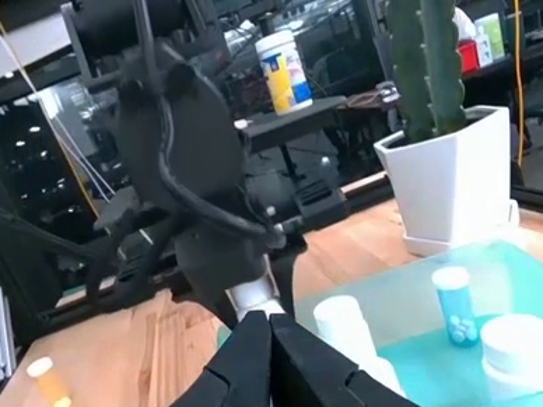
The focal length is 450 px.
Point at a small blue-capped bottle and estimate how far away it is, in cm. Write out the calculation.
Location: (451, 301)
Edge pixels: (448, 266), (469, 346)
Apparent size = sqrt((469 - 448)^2 + (346 - 266)^2) = 83 px
True size ≈ 6.8 cm
Depth = focal length * true size / apparent size = 450 * 6.8 / 83 = 36.9 cm
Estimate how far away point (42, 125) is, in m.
3.301
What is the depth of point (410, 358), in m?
0.384
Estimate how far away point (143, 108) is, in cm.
22.7
